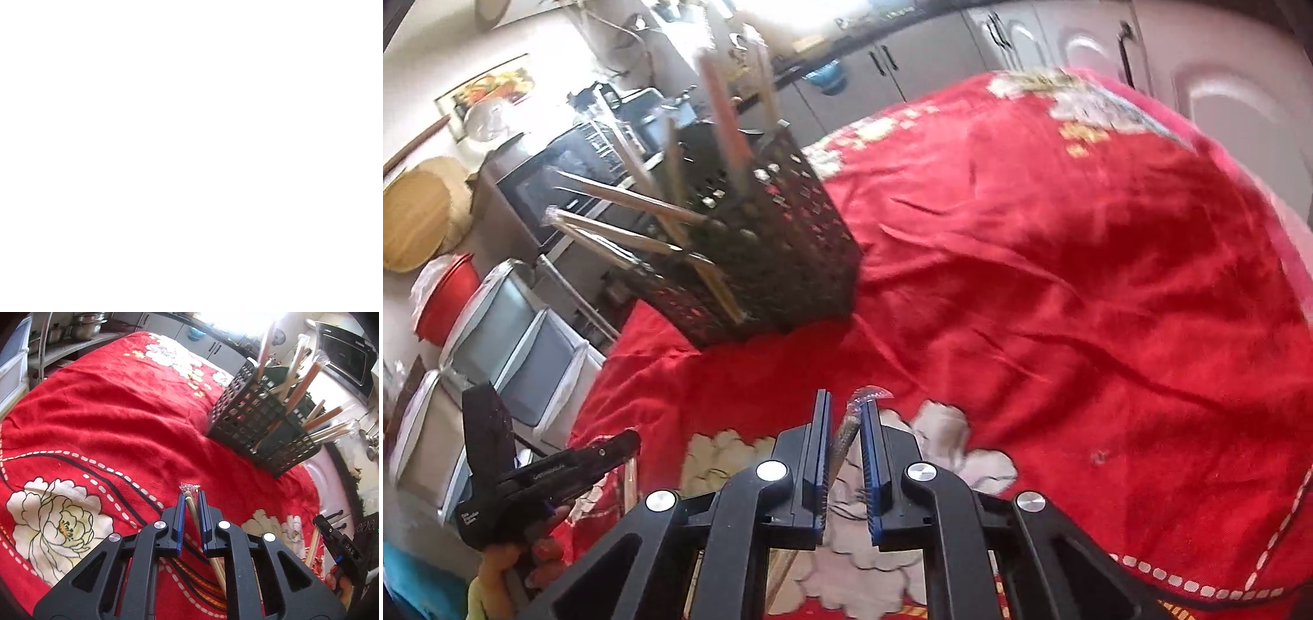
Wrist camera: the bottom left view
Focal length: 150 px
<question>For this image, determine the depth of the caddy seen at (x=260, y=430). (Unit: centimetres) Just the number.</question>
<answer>18.2</answer>
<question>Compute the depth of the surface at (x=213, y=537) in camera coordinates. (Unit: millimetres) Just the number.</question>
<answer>72</answer>
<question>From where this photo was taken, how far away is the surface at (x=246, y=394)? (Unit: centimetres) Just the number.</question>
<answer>14.6</answer>
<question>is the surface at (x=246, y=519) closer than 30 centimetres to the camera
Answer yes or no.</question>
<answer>Yes</answer>
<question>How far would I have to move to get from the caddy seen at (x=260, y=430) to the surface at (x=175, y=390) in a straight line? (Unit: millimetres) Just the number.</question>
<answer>149</answer>
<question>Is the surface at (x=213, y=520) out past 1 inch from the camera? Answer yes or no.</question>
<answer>Yes</answer>
